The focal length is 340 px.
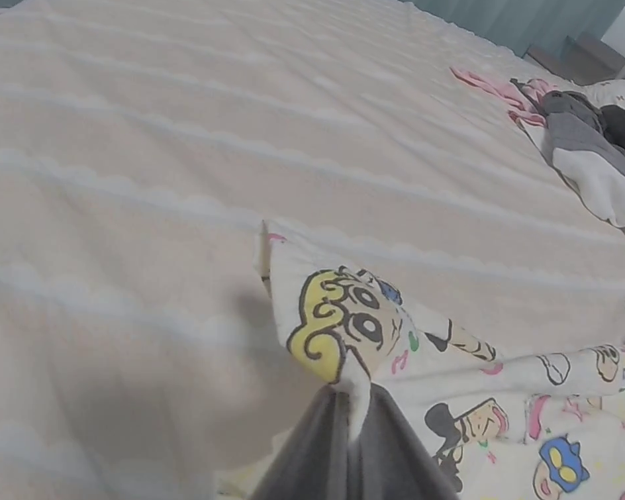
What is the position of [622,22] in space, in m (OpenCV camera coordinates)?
(1.606, -1.155, 1.108)

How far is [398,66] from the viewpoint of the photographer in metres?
0.477

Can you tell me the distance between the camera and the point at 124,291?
0.554ft

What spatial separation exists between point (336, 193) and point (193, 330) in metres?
0.146

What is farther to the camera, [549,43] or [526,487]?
[549,43]

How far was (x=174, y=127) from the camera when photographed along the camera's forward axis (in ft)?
0.828

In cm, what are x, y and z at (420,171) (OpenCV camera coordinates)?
(10.3, -7.4, 31.3)

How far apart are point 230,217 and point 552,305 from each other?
26.5 cm

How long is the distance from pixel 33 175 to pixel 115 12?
30.3 cm

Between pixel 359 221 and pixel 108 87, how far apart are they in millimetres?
245

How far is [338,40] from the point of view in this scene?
46.9 cm

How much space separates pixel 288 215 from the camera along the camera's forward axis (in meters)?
0.233

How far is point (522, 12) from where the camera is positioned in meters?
1.164

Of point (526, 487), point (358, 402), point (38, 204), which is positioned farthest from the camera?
point (38, 204)

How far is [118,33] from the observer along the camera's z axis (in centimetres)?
31.8

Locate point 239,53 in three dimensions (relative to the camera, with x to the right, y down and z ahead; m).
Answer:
(-0.088, -0.221, 0.353)

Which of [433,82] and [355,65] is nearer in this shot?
[355,65]

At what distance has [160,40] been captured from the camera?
0.328 metres

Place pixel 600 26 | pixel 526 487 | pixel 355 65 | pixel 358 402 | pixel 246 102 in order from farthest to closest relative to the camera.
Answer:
1. pixel 600 26
2. pixel 355 65
3. pixel 246 102
4. pixel 526 487
5. pixel 358 402

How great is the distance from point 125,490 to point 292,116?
0.297m

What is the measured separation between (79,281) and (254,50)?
329 mm

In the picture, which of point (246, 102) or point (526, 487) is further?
point (246, 102)

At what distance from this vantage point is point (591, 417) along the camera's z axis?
182 millimetres
